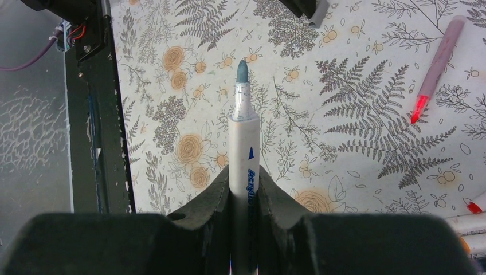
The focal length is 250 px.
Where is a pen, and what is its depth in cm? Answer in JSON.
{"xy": [454, 28], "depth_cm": 22.4}
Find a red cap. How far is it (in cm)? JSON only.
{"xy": [473, 207], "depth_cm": 19.8}
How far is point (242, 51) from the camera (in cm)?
32.5
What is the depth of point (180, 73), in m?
0.362
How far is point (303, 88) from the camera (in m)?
0.281
